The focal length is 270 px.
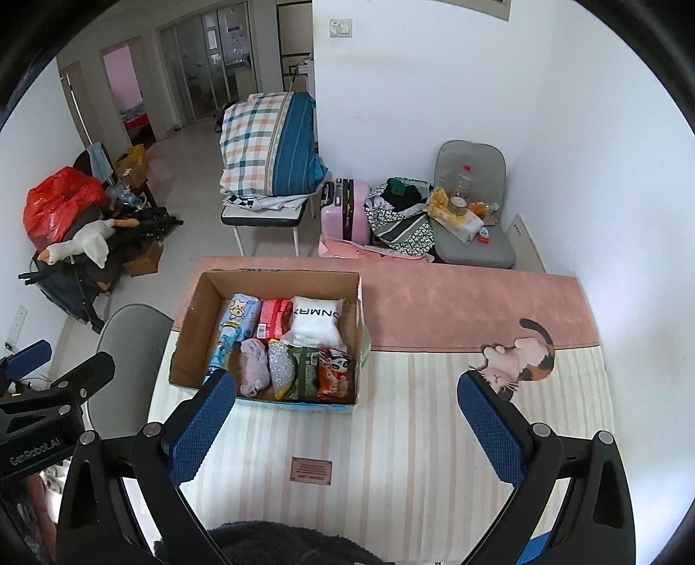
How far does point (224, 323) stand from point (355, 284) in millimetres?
295

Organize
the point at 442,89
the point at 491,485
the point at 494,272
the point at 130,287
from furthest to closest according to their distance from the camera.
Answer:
the point at 130,287
the point at 442,89
the point at 494,272
the point at 491,485

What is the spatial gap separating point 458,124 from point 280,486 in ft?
4.86

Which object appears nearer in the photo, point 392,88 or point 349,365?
point 349,365

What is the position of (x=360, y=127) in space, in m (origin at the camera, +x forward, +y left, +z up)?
(1.099, -0.078, 0.801)

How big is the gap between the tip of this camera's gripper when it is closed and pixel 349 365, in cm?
38.9

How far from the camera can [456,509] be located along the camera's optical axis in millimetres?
367

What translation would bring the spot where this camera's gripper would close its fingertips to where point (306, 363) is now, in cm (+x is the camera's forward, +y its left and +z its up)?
(34.5, 6.9, -8.8)

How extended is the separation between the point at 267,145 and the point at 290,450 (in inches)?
49.32

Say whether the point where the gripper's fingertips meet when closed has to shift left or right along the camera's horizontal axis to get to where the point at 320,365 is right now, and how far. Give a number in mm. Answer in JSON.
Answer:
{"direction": "left", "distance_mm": 44}

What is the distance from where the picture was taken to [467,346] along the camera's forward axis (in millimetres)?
565

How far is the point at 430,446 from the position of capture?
449mm

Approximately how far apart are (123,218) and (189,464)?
7.078ft

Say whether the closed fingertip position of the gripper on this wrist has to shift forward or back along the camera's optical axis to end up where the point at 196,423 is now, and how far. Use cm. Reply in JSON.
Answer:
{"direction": "back", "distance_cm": 5.3}

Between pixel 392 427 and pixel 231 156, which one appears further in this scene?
pixel 231 156

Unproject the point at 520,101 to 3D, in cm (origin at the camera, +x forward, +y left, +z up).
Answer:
(80.2, -83.6, 91.4)

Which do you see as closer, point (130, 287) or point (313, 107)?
point (313, 107)

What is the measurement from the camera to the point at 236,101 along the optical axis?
3199mm

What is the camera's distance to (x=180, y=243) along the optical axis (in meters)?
1.79

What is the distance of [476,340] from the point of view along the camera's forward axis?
0.57 m

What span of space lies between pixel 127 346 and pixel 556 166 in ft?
5.16

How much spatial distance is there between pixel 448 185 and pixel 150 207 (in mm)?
2176

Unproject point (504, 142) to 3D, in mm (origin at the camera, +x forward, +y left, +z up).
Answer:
(1012, -816, 769)

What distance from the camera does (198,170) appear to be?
242.2 cm

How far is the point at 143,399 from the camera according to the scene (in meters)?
0.49

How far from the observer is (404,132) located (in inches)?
43.09

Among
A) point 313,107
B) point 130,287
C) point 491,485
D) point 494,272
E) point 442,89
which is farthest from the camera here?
point 130,287
